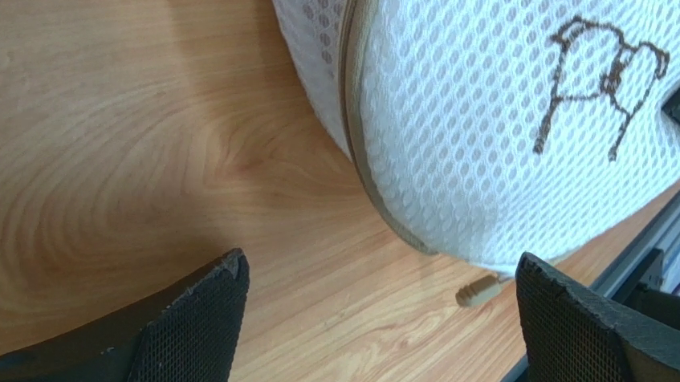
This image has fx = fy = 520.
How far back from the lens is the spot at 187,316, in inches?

It's about 4.3in away.

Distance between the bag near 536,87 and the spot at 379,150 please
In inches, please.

Around 1.9in, point to point.

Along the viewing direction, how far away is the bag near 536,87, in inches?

Somewhere near 5.4in.

